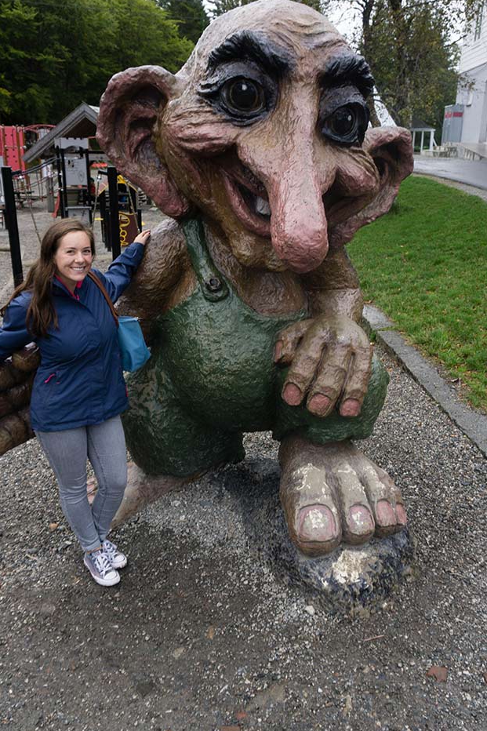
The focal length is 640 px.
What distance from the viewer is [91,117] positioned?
10.5 m

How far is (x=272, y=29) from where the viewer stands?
1692 mm

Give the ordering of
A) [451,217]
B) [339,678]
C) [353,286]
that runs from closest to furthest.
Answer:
[339,678], [353,286], [451,217]

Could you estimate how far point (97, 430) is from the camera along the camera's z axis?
2.03 meters

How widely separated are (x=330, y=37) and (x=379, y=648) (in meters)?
1.78

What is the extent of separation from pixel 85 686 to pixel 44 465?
58.8 inches

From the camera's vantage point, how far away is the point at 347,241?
208 cm

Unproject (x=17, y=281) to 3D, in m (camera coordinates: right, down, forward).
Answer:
(-1.95, -0.73, 5.50)

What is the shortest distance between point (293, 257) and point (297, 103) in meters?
0.45

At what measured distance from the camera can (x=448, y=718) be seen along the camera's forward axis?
1.73 meters

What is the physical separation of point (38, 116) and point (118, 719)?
93.6 ft

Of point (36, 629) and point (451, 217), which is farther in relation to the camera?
point (451, 217)

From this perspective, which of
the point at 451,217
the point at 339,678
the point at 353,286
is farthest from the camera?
the point at 451,217

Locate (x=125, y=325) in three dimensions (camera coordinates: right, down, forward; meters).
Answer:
(-0.37, -0.13, 2.02)

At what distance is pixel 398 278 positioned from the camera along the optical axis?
7.03m

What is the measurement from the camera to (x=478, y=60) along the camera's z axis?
23.9 metres

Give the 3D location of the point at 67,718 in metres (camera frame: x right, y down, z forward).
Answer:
(-0.47, 0.94, 1.73)

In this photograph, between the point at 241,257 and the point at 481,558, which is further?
the point at 481,558

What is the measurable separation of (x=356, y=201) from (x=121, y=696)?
158cm

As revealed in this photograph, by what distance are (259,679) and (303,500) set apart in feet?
1.75

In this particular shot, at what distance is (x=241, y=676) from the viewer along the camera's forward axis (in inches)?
72.9

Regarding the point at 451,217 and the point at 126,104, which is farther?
the point at 451,217

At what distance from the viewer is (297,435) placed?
7.43 feet
